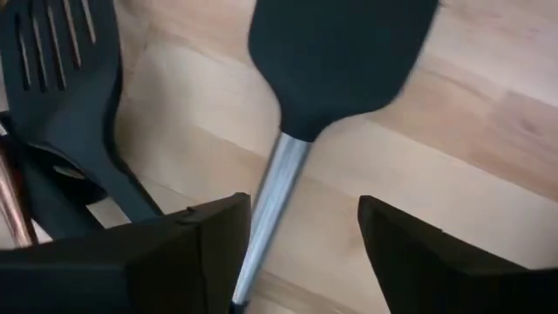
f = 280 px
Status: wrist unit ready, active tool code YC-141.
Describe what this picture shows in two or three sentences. A spatula with a black head and a silver-colored handle lies on a light wooden surface. To its left are more dark utensils, including one with slots in its head. Two black gripper fingers reach in from the bottom, one on either side of the spatula's handle.
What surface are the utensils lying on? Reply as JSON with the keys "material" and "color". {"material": "wood", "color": "light brown"}
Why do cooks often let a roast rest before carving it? Resting helps the meat hold on to its juices, so less runs out when it is cut.
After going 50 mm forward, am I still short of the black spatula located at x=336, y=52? No.
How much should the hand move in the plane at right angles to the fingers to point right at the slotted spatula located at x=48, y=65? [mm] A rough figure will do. 117 mm left, 51 mm up.
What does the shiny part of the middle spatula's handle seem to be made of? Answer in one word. Metal
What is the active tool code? The active tool code is YC-141.
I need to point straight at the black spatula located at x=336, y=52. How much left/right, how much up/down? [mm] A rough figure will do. 14 mm right, 56 mm up.
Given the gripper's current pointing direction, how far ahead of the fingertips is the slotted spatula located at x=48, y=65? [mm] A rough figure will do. 39 mm.
